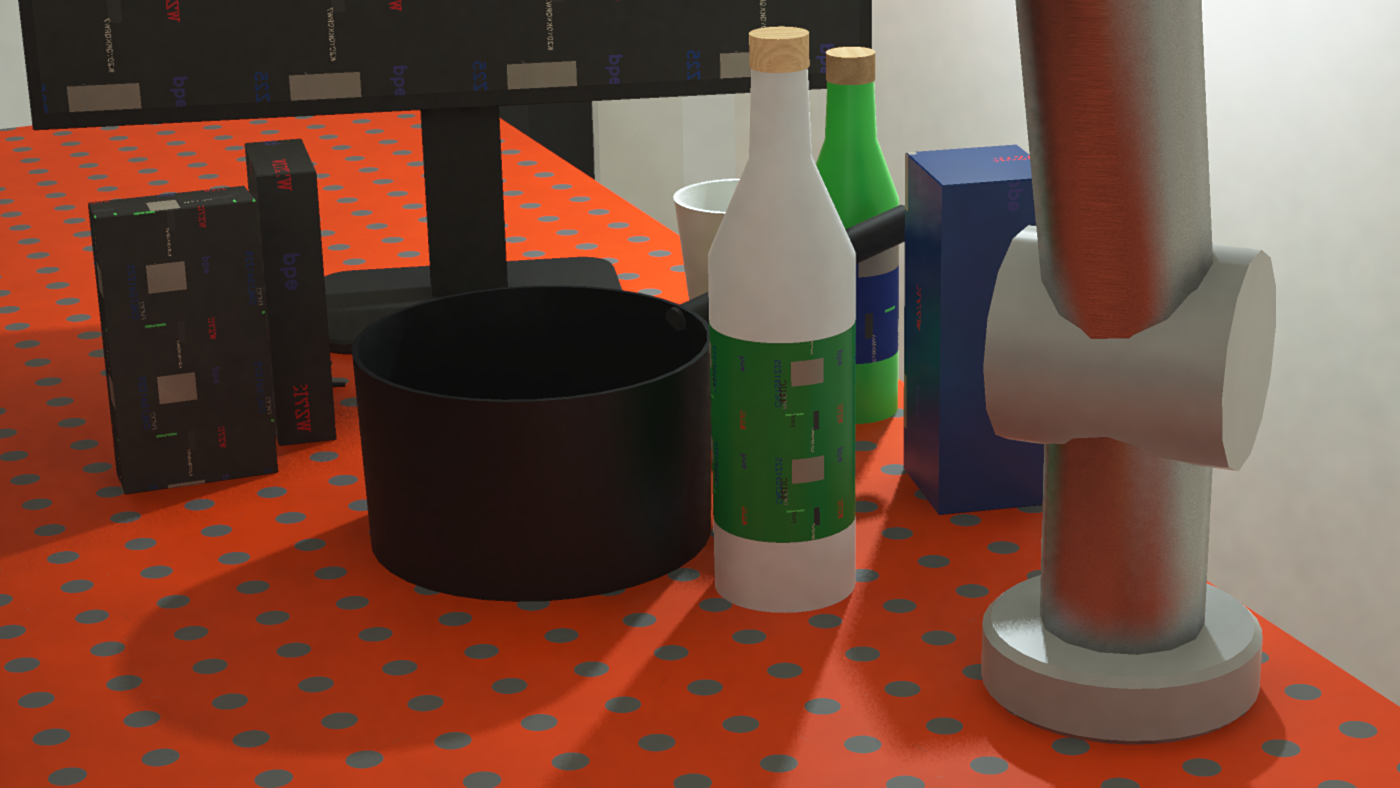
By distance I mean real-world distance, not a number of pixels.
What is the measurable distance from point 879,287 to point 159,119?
53.1cm

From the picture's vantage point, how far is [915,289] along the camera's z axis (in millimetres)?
1469

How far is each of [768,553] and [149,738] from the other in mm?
329

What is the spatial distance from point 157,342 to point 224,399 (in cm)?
5.4

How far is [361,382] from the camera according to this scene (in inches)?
54.30

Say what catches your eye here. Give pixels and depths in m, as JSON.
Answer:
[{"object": "bottle", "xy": [782, 358], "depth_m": 1.295}]

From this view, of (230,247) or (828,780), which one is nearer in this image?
(828,780)

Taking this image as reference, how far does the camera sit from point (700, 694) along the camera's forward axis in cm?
125.6

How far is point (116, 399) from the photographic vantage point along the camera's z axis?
149.8 centimetres

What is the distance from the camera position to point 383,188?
7.083 ft

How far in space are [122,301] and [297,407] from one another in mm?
148

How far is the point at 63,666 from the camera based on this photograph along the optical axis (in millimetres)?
1301

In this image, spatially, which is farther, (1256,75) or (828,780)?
(1256,75)

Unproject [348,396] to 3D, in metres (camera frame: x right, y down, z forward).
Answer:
(-0.231, 0.002, 1.673)

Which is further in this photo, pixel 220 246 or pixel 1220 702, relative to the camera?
pixel 220 246

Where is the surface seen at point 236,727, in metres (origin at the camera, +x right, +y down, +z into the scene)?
(-0.224, 0.161, 1.234)

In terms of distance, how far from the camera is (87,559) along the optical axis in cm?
143.0

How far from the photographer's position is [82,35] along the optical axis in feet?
5.688
